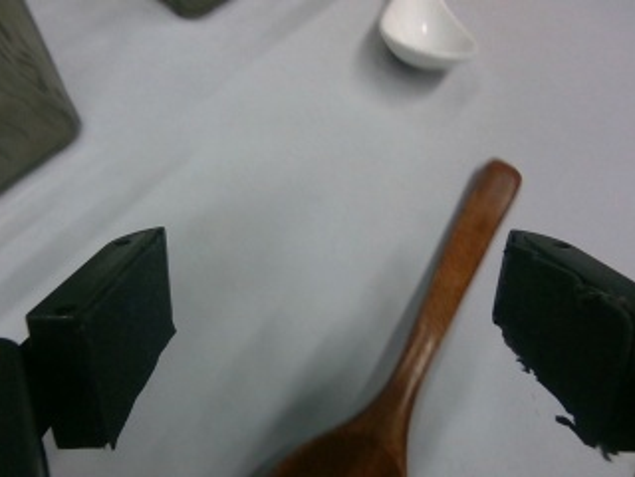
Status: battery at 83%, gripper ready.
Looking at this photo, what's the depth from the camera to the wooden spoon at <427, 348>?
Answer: 13.3 centimetres
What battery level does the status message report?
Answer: The battery level is reported as 83%.
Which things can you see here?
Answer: I can see a brown wooden spoon, a small white glossy spoon-like dish, dark greenish-grey objects at the upper left, and black gripper fingers.
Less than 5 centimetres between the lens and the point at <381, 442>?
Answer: no
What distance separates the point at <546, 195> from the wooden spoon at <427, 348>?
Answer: 9.2 centimetres
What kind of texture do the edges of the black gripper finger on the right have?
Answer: Ragged and torn-looking
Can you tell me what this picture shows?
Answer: It shows a close view of a pale surface with a brown wooden spoon lying between two black gripper fingers, and a small glossy white item further back.
